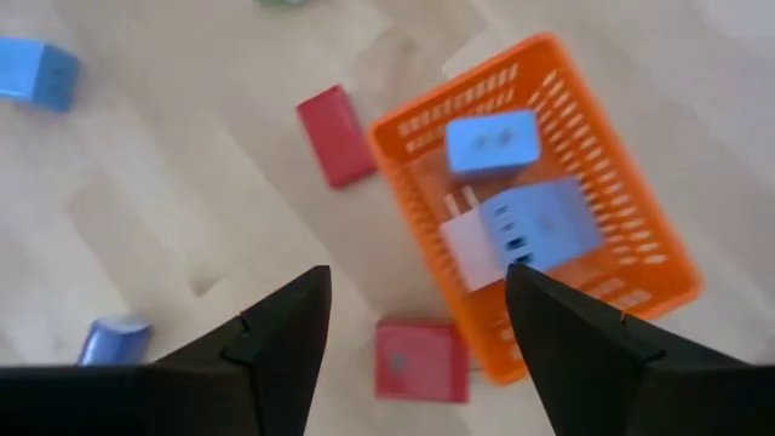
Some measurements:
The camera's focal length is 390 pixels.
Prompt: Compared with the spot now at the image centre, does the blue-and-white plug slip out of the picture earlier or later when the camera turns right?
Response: later

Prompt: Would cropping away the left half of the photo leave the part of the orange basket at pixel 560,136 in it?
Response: yes

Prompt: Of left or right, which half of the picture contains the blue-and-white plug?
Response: right

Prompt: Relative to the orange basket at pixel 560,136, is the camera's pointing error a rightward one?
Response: no

